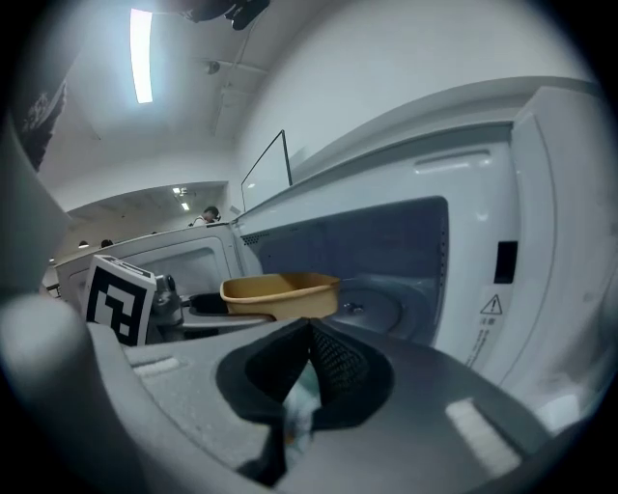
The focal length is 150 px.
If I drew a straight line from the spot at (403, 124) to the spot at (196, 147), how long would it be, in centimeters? 316.7 cm.
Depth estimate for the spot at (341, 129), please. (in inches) 29.5 in.
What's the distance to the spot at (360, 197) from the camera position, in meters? 0.090 m.
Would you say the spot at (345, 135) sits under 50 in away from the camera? Yes.
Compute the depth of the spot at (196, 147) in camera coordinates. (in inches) 77.5 in.
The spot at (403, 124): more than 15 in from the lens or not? Yes.
